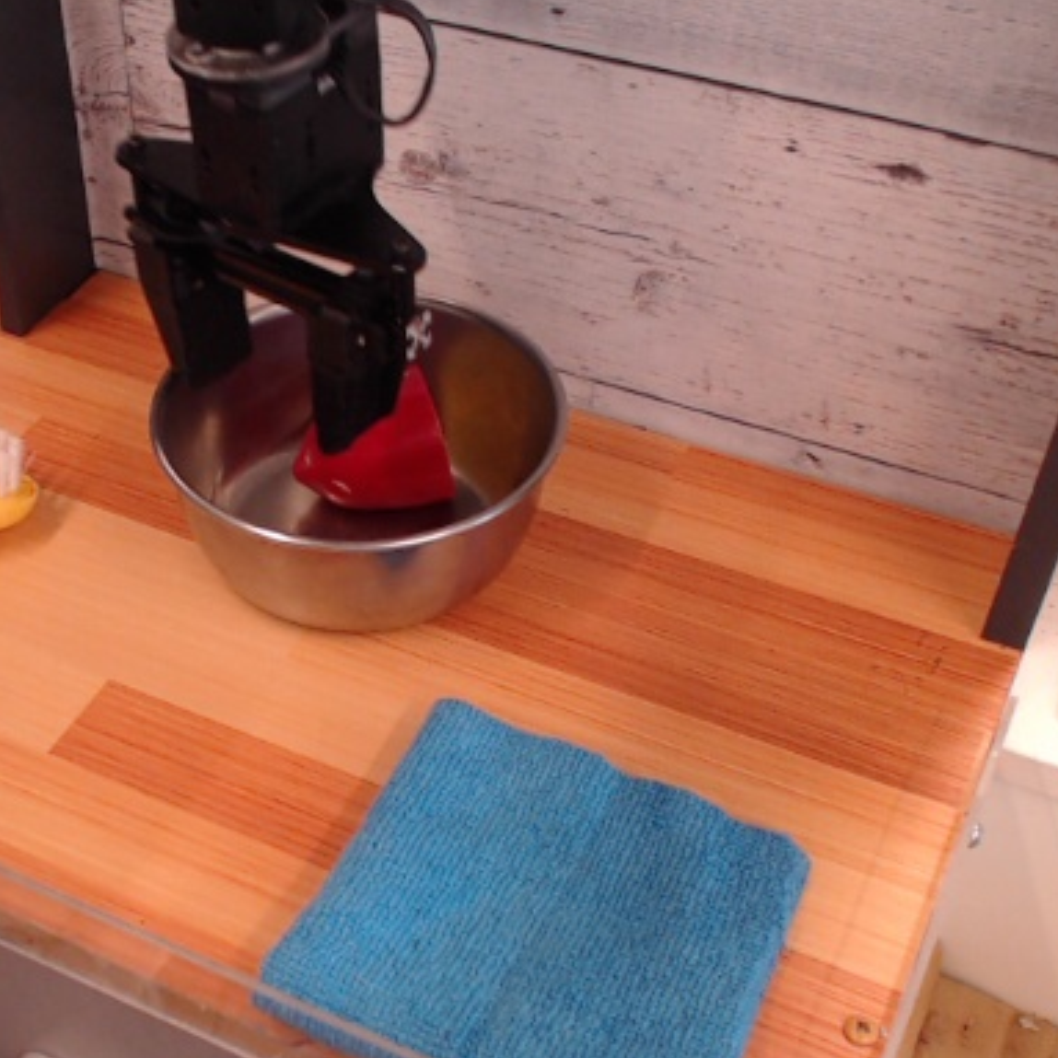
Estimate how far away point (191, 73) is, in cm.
39.8
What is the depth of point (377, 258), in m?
0.416
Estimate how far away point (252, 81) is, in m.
0.395
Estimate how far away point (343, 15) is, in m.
0.415
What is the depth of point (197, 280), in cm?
47.2
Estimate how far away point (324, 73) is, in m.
0.414
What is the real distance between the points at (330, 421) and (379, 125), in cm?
7.8
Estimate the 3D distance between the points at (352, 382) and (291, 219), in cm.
4.4
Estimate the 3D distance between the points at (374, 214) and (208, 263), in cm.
5.6
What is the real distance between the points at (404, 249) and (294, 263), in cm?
4.2
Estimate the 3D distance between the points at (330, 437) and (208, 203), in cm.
7.0
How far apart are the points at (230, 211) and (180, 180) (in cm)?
2.3
